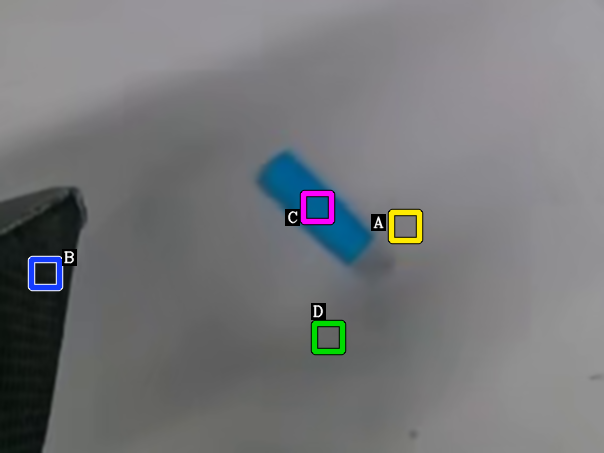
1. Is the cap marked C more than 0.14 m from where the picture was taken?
Yes
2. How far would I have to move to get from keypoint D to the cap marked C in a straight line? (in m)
About 0.035 m
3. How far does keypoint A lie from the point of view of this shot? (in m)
About 0.238 m
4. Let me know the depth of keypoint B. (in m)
About 0.089 m
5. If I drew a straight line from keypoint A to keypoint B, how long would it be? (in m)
About 0.159 m
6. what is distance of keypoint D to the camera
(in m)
About 0.211 m
